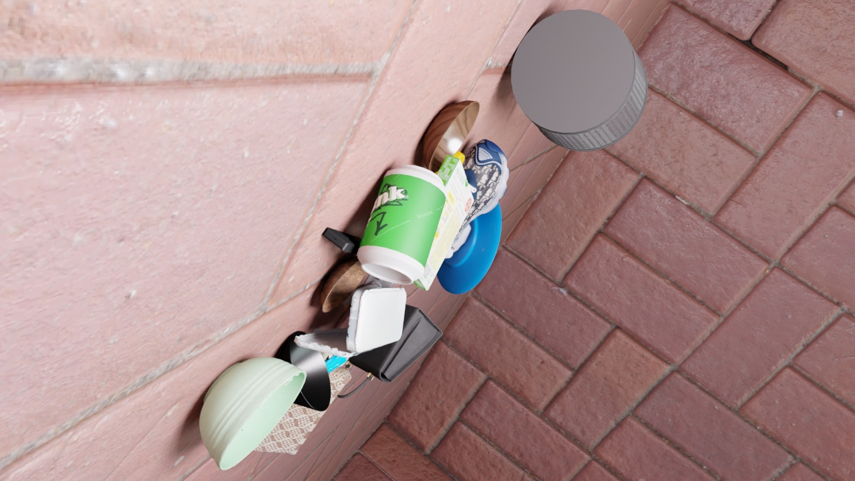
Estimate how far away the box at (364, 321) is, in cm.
95.8
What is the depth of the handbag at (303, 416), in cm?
102.9
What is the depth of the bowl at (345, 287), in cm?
89.3
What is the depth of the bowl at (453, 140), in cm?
86.5
